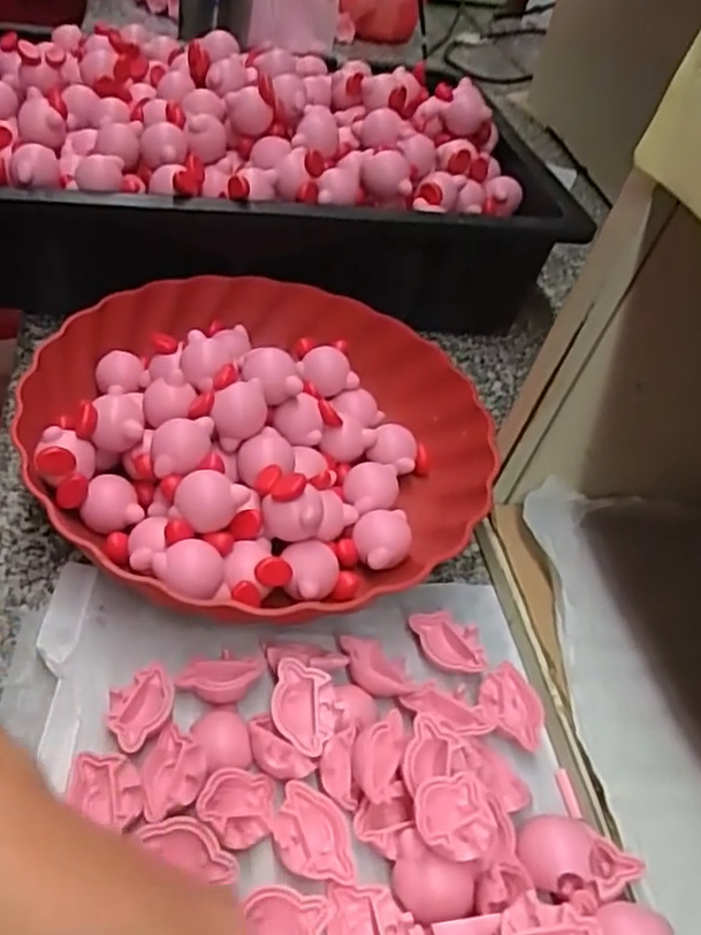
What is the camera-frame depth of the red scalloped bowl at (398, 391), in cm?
38.6
